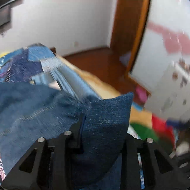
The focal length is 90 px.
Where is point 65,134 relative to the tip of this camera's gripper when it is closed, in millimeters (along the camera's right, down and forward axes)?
(-29, 1, -58)

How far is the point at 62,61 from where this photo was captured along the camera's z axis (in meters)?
0.497

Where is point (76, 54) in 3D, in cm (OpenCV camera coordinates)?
(-37.9, -81.8, 166.5)

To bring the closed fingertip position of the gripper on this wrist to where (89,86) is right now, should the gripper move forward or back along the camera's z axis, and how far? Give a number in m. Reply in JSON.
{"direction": "forward", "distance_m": 0.170}

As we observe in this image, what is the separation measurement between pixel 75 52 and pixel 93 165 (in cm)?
184.0

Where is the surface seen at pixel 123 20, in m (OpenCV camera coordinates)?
(0.566, -1.487, 1.267)

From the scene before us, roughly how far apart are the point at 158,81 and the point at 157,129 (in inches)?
35.60

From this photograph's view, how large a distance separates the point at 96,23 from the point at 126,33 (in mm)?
635

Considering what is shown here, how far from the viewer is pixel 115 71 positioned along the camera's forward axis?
4.512 feet

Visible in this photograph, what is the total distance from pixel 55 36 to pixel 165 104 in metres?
1.701

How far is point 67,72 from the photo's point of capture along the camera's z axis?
0.362m

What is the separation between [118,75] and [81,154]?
4.398 feet

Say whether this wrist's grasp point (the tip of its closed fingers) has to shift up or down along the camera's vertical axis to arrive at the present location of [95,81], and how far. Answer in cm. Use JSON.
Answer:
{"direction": "up", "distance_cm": 8.6}

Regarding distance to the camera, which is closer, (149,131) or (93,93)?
(149,131)

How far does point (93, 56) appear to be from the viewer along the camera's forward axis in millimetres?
1685

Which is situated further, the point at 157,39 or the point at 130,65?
the point at 130,65

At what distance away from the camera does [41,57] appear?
482 mm

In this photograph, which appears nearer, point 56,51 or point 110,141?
point 110,141

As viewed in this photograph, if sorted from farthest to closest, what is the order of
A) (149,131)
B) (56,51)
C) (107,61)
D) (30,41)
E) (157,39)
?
(107,61) > (56,51) > (30,41) > (157,39) > (149,131)

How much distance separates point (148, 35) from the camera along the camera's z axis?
0.695m

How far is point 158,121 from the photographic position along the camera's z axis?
0.811 ft

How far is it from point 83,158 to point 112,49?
221.2 cm

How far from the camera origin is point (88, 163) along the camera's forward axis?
0.065 meters

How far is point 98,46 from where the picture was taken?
1887 millimetres

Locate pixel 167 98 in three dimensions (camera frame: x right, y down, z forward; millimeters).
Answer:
(597, 30, 568)

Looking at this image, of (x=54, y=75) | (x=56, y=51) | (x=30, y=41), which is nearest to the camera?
(x=54, y=75)

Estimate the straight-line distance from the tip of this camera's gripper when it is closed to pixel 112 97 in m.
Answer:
0.170
